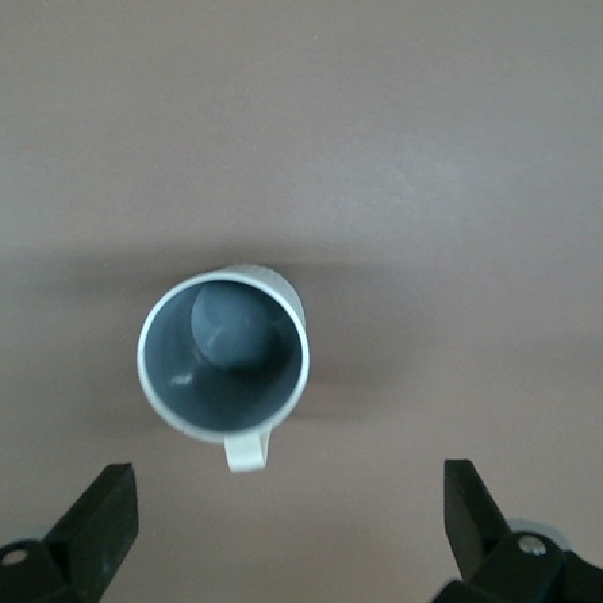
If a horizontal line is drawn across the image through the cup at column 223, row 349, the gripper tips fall below it.
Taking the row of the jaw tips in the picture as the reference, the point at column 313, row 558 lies below it.
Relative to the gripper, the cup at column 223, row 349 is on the left.
